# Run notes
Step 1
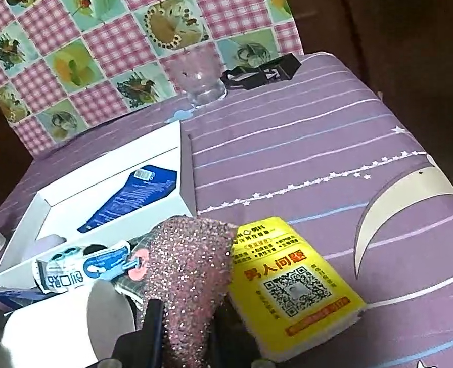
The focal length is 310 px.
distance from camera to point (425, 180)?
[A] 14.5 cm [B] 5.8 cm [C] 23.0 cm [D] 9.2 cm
C

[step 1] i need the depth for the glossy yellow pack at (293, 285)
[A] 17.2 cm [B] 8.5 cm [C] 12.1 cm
A

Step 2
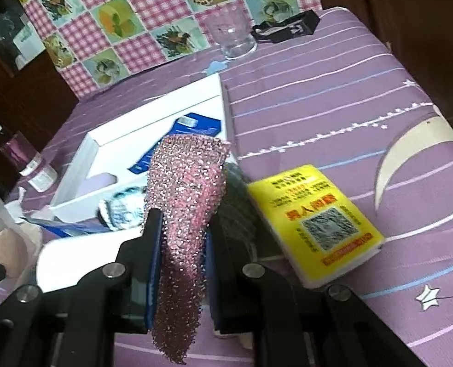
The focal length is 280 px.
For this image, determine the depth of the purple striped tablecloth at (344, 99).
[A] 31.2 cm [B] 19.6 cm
A

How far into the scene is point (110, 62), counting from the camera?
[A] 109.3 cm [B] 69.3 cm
B

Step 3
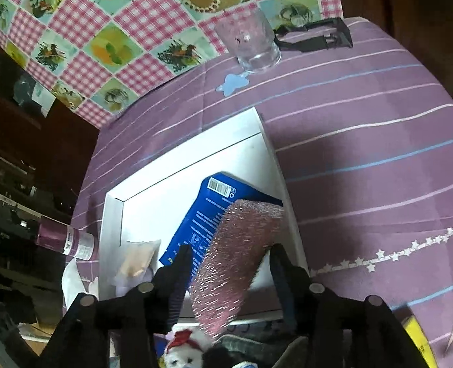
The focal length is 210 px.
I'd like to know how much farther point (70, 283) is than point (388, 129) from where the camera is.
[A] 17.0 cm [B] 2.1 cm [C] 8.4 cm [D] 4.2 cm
A

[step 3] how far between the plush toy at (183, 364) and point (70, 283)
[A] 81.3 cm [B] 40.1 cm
B

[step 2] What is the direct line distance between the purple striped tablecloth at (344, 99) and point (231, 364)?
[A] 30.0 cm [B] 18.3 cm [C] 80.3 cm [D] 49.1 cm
A

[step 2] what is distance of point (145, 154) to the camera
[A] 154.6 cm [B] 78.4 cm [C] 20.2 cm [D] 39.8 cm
D

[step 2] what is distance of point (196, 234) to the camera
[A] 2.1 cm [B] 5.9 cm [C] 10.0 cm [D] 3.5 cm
C

